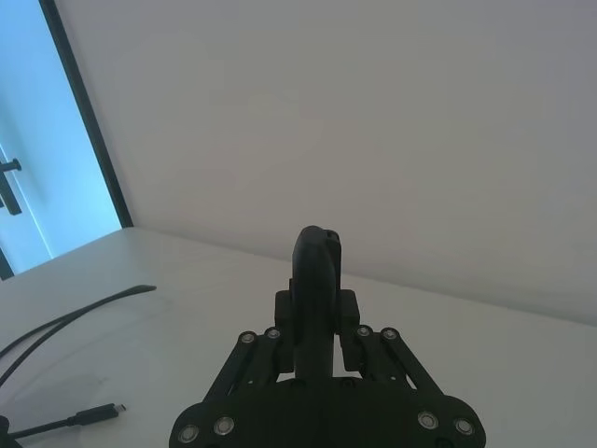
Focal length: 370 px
What's the camera depth reading for the surface at (421, 128)? Roughly is fine. Tell me briefly.
353 millimeters from the camera.
How far is the surface at (574, 62) from me, looking through this camera? Roughly is fine. Tell me briefly.
Close to 268 millimeters.
Of the surface at (420, 343) and the surface at (448, 279), which lies nearer to the camera? Tell me briefly.
The surface at (420, 343), I think.
From where this photo was taken, how far away is the surface at (161, 73)? Roughly is fine. Answer in a sentence.
It's roughly 529 millimeters from the lens.
please estimate depth for the surface at (369, 370)
Roughly is fine. Tell me briefly.
127 millimeters.
I need the actual distance from the surface at (369, 370) to the surface at (448, 279), not the on-screen one. Roughly is fine. Answer in a sentence.
I get 305 millimeters.
